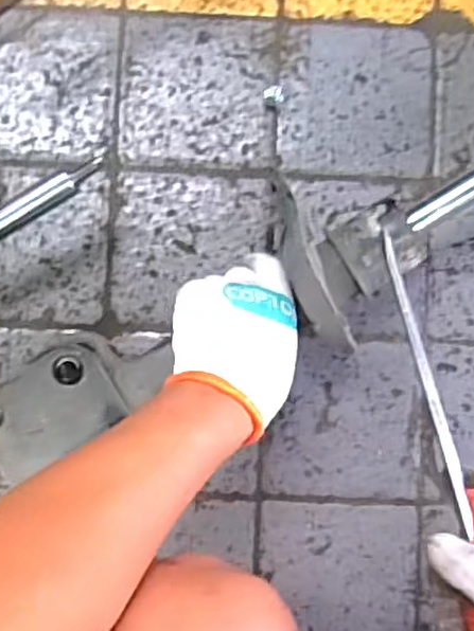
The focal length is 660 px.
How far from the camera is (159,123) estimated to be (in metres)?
0.64

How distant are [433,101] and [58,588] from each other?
1.816 feet

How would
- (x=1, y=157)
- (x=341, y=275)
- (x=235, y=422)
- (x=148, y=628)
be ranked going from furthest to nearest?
(x=1, y=157) > (x=341, y=275) > (x=235, y=422) > (x=148, y=628)

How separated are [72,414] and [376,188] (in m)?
0.35

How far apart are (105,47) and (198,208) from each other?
18.3cm

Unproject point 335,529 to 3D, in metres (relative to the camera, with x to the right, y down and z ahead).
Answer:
(0.093, 0.202, 0.626)

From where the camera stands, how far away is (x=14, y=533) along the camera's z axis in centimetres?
31.8

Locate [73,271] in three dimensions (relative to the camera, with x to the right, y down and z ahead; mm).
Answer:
(-156, -42, 636)

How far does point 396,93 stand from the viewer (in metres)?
0.65

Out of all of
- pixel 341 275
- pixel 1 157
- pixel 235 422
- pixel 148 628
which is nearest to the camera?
pixel 148 628

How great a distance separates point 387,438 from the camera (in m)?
0.63

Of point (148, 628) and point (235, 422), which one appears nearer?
point (148, 628)

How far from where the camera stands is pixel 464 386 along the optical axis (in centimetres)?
63.4

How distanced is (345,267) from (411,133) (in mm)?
206

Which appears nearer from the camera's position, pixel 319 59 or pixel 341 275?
pixel 341 275

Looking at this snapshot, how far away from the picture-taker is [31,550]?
0.32m

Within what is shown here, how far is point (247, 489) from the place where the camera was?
0.63 m

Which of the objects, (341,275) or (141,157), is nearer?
(341,275)

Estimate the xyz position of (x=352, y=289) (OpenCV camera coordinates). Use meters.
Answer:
(0.093, -0.021, 0.530)

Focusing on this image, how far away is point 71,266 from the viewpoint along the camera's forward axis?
63.6 cm

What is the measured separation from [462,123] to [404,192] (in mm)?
92

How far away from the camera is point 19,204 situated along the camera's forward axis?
545 mm

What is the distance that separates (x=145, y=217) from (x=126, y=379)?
0.17 metres
